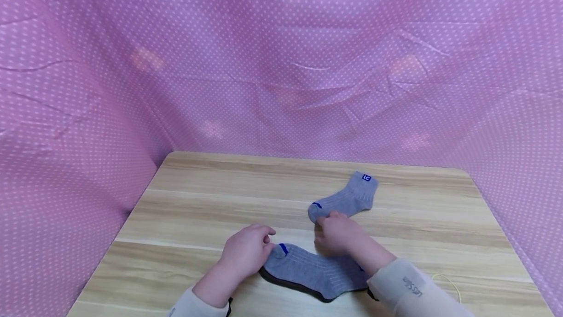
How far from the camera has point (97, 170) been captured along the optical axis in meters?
0.493

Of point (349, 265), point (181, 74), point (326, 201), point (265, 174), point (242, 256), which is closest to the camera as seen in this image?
point (242, 256)

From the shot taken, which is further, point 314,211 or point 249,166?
point 249,166

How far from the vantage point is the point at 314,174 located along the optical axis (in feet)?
2.332

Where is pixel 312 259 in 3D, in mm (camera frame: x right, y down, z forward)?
(73, 266, 521)

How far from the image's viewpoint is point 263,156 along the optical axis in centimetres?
77.7

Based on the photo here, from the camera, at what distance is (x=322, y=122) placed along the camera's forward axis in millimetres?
647

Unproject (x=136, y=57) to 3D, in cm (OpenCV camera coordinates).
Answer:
(-33.3, -25.7, 50.8)

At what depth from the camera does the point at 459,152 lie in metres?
0.671

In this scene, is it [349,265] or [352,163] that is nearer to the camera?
[349,265]

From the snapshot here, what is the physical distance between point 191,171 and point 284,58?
47.6cm

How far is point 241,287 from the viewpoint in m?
0.499

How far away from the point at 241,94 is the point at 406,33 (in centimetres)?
40.4

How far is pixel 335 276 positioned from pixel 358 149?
0.414m

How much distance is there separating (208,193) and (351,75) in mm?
524

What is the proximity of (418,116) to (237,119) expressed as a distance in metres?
0.506

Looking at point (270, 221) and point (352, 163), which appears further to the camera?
point (352, 163)

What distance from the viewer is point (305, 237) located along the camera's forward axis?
1.905 feet

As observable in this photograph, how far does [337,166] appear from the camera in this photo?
0.741 m

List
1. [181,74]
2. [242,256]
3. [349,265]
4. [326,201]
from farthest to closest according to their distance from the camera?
[326,201], [181,74], [349,265], [242,256]

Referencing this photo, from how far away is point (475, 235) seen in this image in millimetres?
576

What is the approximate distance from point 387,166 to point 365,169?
0.079 m

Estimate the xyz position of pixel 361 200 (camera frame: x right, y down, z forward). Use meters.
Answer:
(0.230, 0.132, 0.635)
